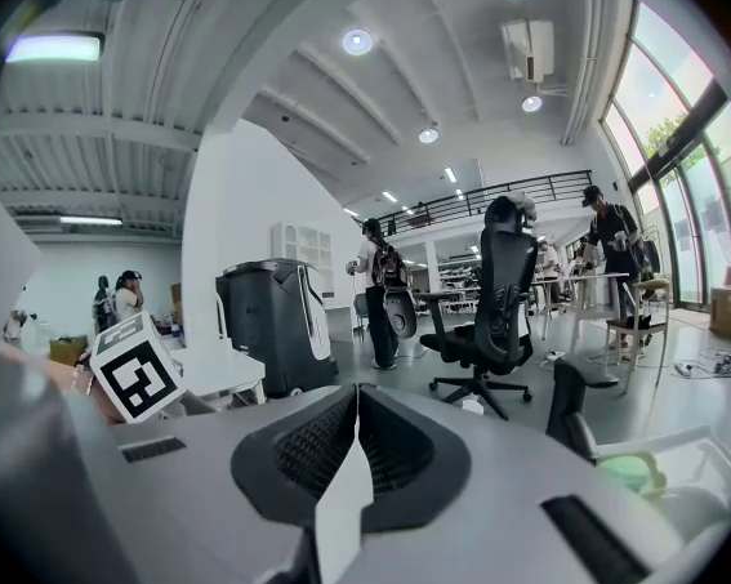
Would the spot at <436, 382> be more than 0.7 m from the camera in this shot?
yes

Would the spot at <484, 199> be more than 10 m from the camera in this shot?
no

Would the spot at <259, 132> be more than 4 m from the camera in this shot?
no

